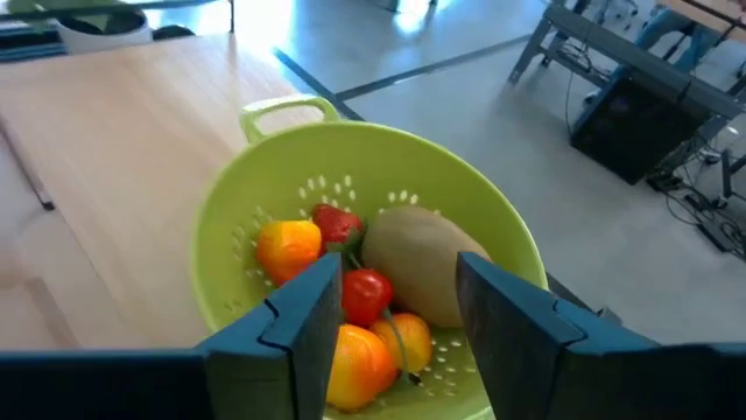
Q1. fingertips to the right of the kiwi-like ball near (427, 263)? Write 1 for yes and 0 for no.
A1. 0

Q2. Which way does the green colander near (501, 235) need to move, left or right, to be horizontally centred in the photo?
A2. left

